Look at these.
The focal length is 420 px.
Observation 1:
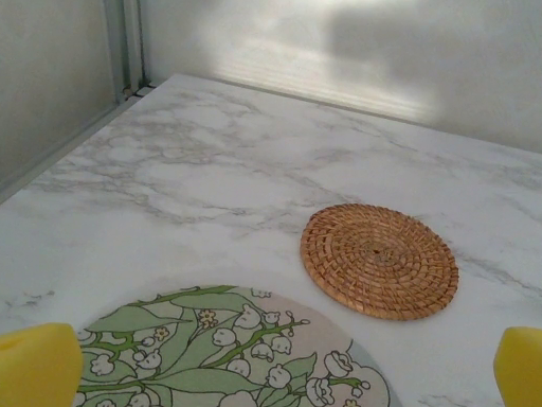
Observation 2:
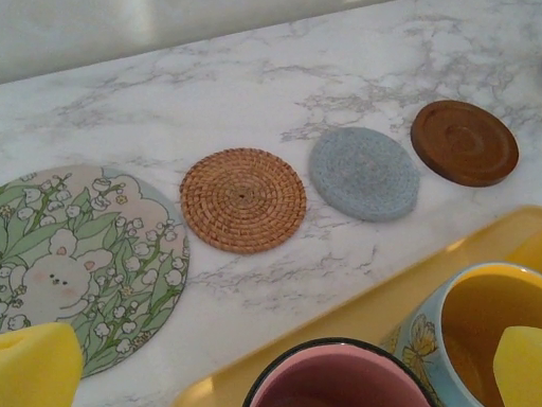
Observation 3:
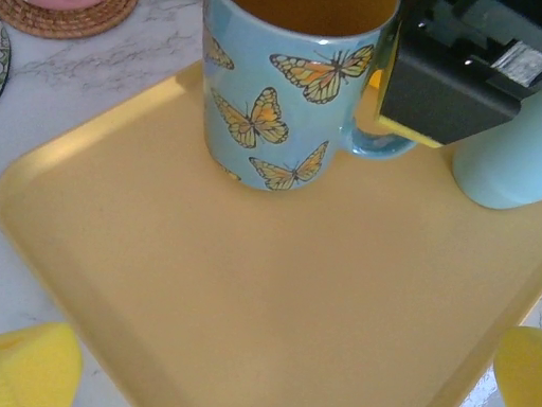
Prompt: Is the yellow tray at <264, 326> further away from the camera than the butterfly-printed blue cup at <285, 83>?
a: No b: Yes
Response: b

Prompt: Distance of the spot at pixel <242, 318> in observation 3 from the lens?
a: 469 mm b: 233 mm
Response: b

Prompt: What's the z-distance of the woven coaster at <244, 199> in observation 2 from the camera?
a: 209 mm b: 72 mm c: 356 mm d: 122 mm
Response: c

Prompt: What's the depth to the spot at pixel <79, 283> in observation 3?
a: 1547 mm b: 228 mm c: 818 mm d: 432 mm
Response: b

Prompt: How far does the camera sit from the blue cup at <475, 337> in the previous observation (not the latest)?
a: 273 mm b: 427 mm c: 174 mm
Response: a

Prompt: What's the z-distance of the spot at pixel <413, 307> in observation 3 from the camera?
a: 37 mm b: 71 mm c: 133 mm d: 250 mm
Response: d

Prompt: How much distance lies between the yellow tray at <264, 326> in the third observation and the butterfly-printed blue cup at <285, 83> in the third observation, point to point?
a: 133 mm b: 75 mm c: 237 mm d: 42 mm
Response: a

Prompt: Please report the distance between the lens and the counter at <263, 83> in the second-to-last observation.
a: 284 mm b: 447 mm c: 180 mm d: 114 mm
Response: b

